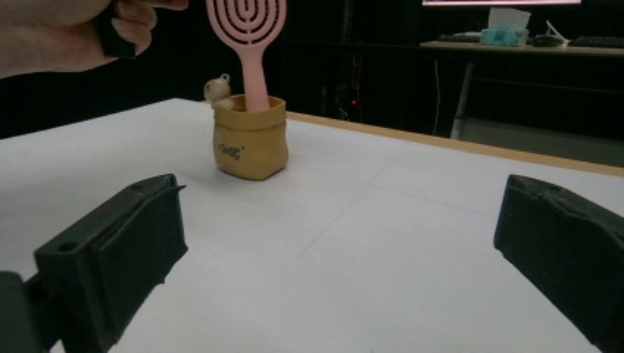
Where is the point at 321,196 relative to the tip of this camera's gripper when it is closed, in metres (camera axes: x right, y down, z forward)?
(0.001, 0.013, 0.203)

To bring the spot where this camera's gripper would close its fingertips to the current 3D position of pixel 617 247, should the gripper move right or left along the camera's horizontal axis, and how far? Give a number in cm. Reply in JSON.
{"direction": "right", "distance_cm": 4.9}

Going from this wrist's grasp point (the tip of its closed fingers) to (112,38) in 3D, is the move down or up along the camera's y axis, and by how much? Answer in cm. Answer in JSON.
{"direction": "up", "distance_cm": 11.9}

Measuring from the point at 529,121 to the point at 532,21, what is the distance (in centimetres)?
42.5

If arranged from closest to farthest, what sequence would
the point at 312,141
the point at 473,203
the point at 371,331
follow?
the point at 371,331 < the point at 473,203 < the point at 312,141

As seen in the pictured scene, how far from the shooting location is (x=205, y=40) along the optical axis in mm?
1272

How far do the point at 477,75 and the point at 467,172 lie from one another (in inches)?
54.56

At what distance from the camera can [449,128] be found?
163.5cm

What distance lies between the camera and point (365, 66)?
6.380ft

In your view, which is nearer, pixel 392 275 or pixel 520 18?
pixel 392 275

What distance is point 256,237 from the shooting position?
0.843 feet

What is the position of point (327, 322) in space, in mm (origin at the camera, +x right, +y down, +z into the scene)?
(9, 85, 184)

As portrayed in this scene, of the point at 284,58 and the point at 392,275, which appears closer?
the point at 392,275

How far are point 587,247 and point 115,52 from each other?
0.319m

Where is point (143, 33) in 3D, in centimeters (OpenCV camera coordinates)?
(-13.8, -11.7, 26.0)

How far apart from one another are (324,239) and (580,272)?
19.5cm

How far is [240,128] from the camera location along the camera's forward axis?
0.318 meters

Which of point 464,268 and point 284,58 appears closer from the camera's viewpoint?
point 464,268

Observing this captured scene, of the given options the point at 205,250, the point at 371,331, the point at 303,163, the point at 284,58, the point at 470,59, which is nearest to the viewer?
the point at 371,331

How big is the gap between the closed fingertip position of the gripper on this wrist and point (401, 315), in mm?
116

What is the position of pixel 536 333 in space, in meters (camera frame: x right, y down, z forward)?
(0.125, 0.087, 0.176)

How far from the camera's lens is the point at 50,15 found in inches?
9.34

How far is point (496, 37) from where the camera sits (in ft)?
3.673

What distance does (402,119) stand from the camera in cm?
169.0

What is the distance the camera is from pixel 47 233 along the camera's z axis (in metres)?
0.262

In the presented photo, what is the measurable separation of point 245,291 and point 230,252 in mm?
43

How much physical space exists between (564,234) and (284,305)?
0.160 metres
